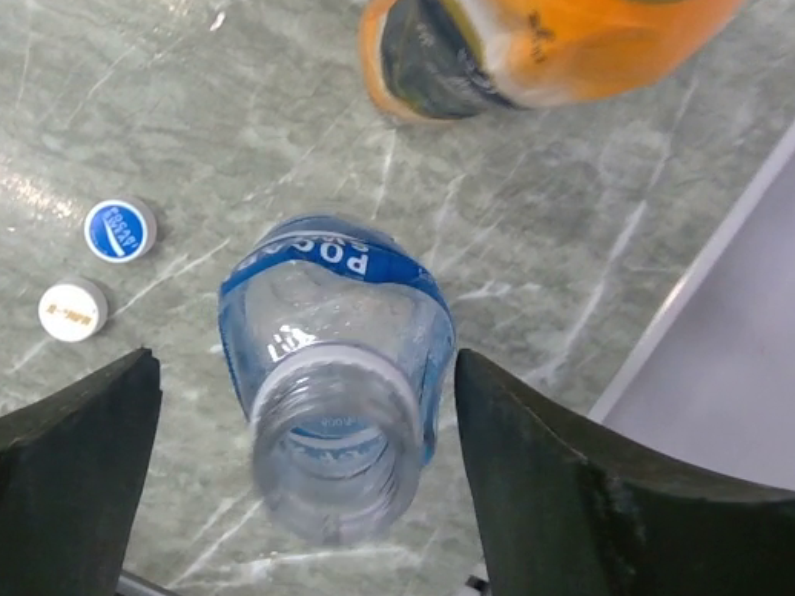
[request] Against the bottle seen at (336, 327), is the white cap seen at (74, 307) positioned right or left in this shot?
[A] left
[B] right
[reply] [A] left
[request] quick depth q: does the white cap seen at (74, 307) need to go farther from the cam or closer to the cam to get to the bottle?
[A] closer
[B] farther
[reply] [A] closer
[request] I need to know whether the white cap seen at (74, 307) is too wide for fingers that open to 70 mm. Is it?
[A] No
[B] Yes
[reply] [A] No
